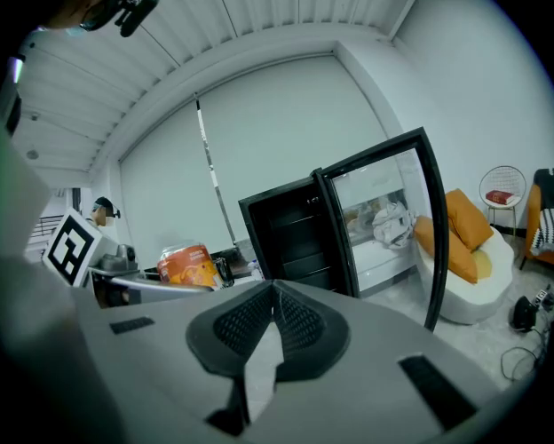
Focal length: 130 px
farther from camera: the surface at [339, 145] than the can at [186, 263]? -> yes
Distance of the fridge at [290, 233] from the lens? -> 859 mm
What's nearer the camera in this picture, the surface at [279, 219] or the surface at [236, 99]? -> the surface at [279, 219]
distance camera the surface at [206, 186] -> 1177 mm
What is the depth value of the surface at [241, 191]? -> 1143 mm
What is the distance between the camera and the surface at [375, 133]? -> 937 mm
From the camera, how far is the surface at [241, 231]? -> 1188 mm
